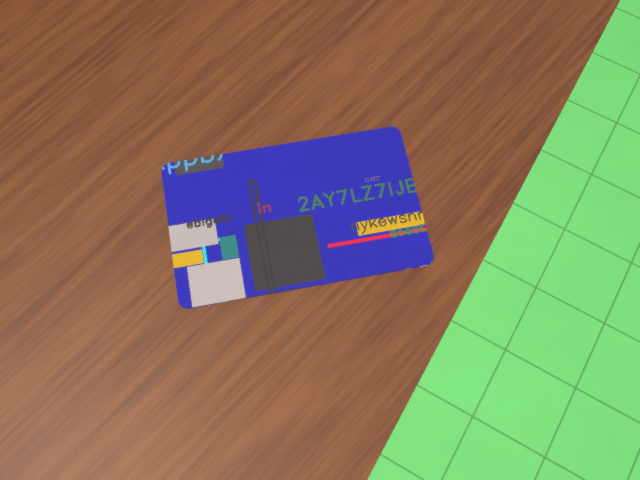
### Estimate the distance between the camera and the card at 293,217. Measure in millimetres. A rough figure will do. Leave out the unit.
252

### Estimate the distance that separates point 214,73 and the card at 293,217. Measure in millimetres. A rough figure will do. Leave out the unit.
66

### What's the camera's distance to point 214,73? Measure in millimetres. A rough figure will do. Leave out the unit.
274

### So how far away from us is point 270,174 in this picture? Measure in millimetres. A rough figure will do. Leave out the unit.
258

